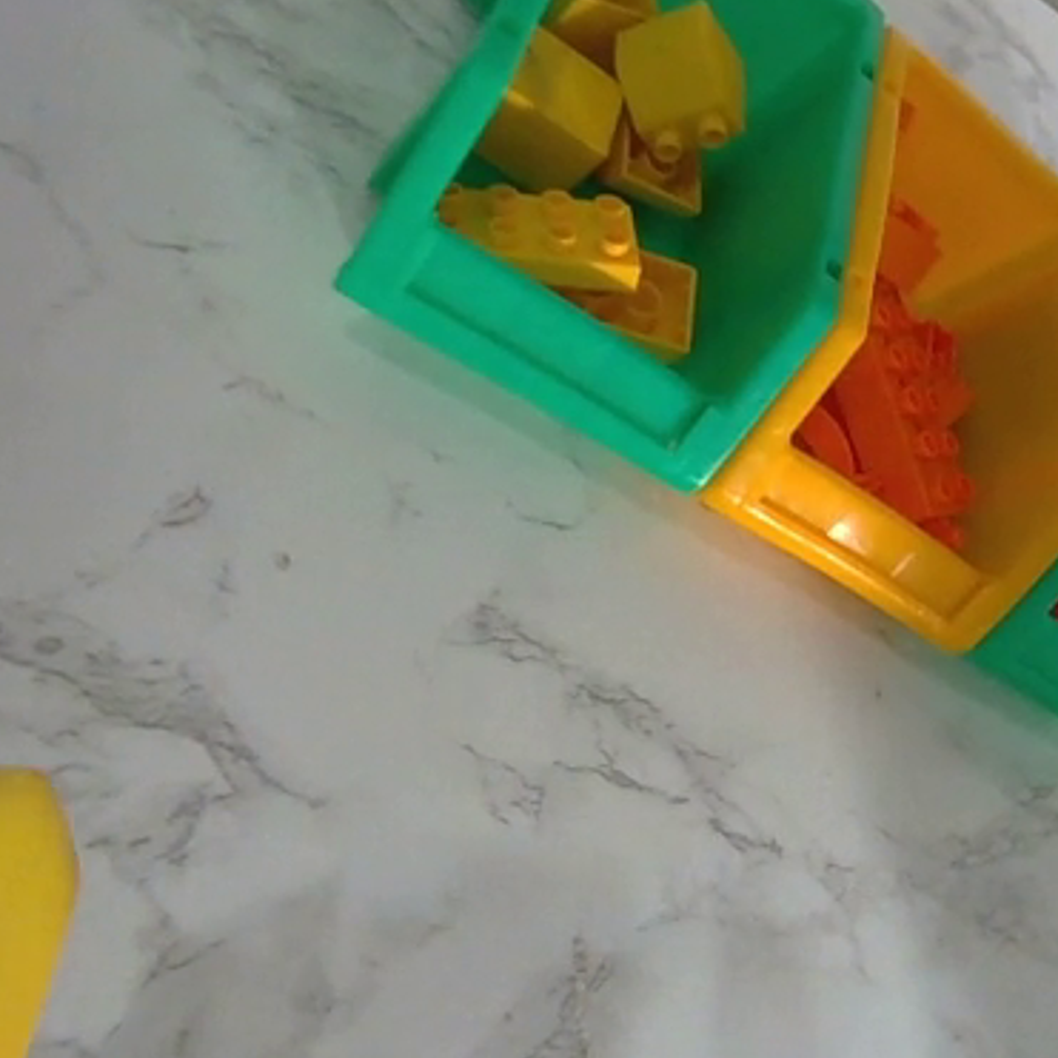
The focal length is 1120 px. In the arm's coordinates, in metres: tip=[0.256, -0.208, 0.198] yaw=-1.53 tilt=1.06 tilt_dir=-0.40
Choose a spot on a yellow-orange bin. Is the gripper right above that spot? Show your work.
Yellow-orange bin: pixel (1010, 283)
Where the gripper would land: (91, 894)
Error right in the picture ≈ 0.289 m
Error up in the picture ≈ 0.236 m
Picture right, in the arm's axes = (cos(yaw), sin(yaw)) = (cos(-1.53), sin(-1.53)) = (0.041, -0.999)
Picture up, in the arm's axes = (-sin(yaw), cos(yaw)) = (0.999, 0.041)
Move = error right × picture right + error up × picture up = 0.289 × (0.041, -0.999) + 0.236 × (0.999, 0.041) = (0.248, -0.279) m
New position = tip + move = (0.256, -0.208) + (0.248, -0.279) = (0.504, -0.487) m
Distance to move = √(0.248² + (-0.279)²) = 0.373 m
Lined up (within 0.02 m)? 0.373 ≥ 0.02, so no
